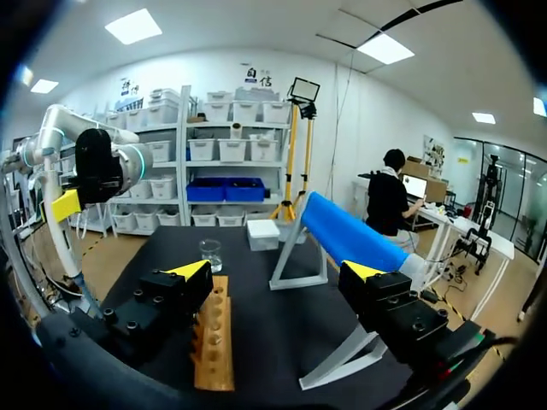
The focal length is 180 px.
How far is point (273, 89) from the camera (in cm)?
212.7
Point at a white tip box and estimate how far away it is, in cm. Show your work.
Location: (262, 232)
Endpoints: (248, 236), (280, 234)
Apparent span = sqrt((280 - 248)**2 + (236 - 234)**2) = 32 px
True span ~ 11.0 cm
Depth = focal length * true span / apparent span = 180 * 11.0 / 32 = 61.9 cm
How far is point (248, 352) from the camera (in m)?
0.25
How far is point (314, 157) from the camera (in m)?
2.50
